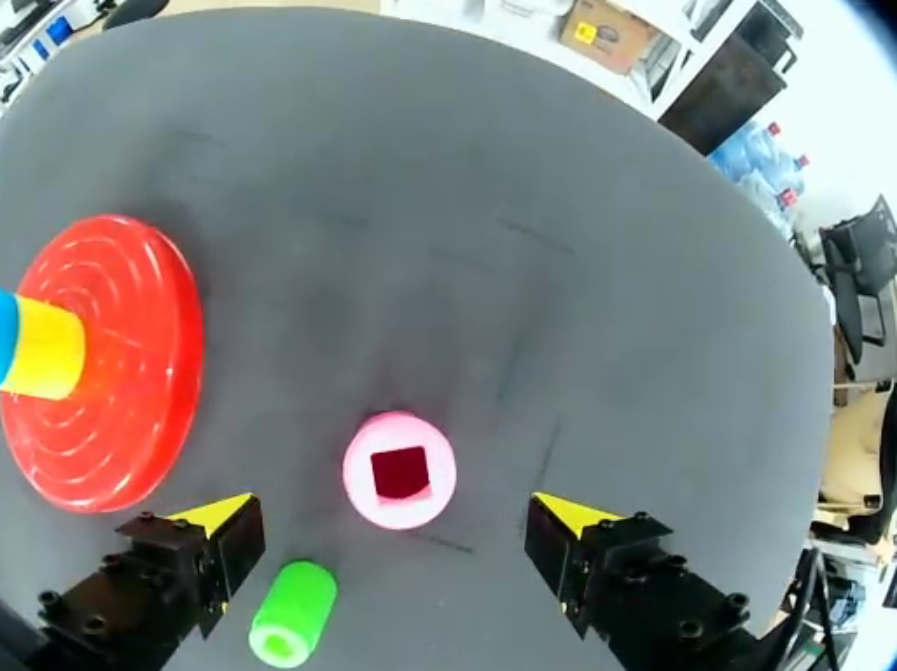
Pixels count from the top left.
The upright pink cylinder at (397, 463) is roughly 1.3 inches across.
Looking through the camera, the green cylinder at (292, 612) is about 4.4 inches away.
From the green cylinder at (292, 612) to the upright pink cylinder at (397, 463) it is 2.9 inches.
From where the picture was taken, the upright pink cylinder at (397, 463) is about 4.4 inches away.
